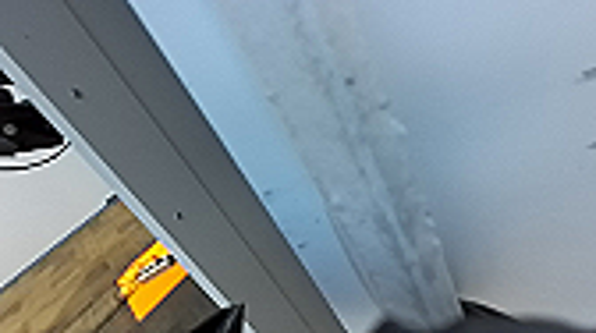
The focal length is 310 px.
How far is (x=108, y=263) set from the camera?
2226mm

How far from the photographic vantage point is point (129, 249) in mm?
2242

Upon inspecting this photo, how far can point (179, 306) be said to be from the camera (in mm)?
1592

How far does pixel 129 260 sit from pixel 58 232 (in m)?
0.47

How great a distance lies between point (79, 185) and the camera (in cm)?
185.5

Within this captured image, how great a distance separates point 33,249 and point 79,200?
0.37m

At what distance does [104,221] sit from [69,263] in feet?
1.53

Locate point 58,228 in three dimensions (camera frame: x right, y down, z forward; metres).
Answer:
(-1.381, 0.357, 1.846)

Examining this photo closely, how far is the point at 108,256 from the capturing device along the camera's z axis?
90.59 inches

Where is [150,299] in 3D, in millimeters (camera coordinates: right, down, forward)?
(-770, 726, 1718)

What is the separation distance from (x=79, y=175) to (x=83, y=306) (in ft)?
2.75

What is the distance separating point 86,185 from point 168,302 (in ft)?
2.88

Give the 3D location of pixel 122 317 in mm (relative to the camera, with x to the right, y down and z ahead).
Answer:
(-932, 829, 1724)

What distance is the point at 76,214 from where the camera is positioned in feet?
6.16

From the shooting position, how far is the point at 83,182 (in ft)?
6.10

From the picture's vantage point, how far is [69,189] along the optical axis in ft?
6.01

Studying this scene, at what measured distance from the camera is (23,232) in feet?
5.79
